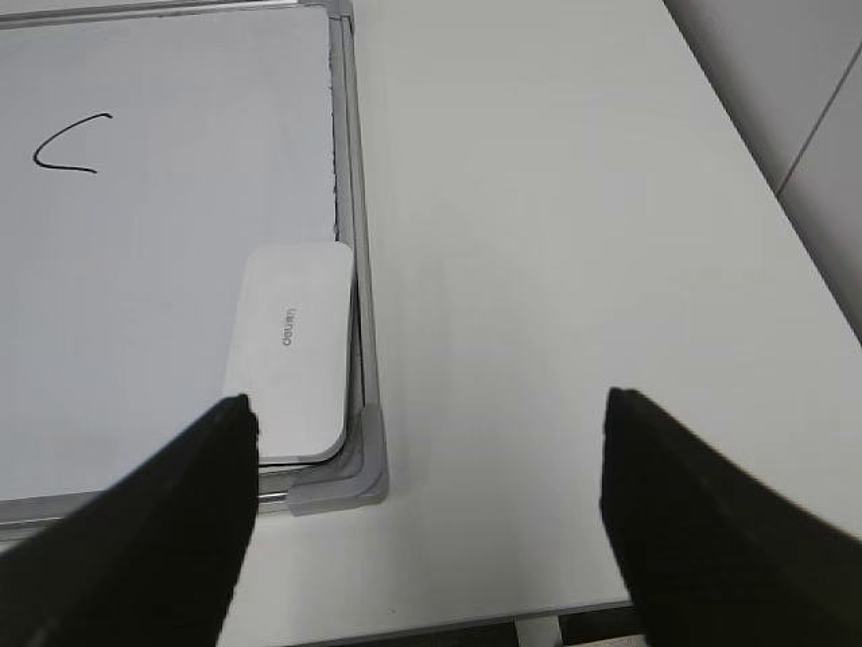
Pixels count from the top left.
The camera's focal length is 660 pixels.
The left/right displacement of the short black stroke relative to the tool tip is 250 millimetres to the left.
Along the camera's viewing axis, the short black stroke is 461 millimetres out.
